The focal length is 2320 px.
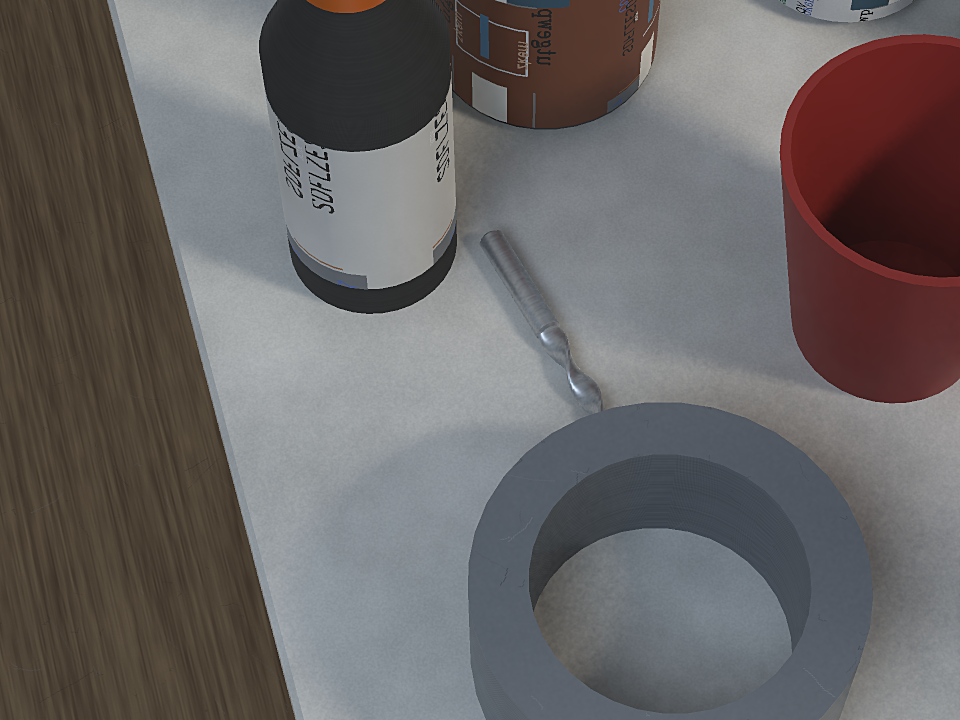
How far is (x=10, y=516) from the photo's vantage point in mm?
1612

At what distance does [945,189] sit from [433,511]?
0.601 feet

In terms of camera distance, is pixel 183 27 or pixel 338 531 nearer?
pixel 338 531

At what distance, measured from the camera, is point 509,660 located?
612 mm

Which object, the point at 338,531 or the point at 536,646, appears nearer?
the point at 536,646

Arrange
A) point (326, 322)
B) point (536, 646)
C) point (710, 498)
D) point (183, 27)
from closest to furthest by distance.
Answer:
1. point (536, 646)
2. point (710, 498)
3. point (326, 322)
4. point (183, 27)

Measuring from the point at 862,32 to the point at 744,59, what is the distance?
41 mm

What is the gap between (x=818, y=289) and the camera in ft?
2.153

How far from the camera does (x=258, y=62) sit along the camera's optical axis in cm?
76.8

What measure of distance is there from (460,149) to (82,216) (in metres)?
1.026

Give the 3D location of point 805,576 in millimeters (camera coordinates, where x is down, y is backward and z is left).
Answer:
(59, -632, -89)

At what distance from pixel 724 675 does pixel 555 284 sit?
5.45 inches

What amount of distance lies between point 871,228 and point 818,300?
0.069 metres

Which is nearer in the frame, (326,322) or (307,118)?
(307,118)

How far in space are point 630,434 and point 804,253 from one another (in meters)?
0.070

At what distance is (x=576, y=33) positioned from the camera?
0.706m

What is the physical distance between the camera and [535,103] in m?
0.736

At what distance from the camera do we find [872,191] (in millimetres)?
708

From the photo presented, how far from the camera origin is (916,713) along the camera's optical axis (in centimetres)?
65.4

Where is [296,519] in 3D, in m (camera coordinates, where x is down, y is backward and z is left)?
(0.047, -0.686, 0.054)

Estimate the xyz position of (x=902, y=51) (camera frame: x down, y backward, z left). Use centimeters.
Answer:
(-8.8, -66.1, -12.1)

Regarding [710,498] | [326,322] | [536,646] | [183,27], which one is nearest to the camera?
[536,646]

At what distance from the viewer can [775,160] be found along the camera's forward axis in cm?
74.7
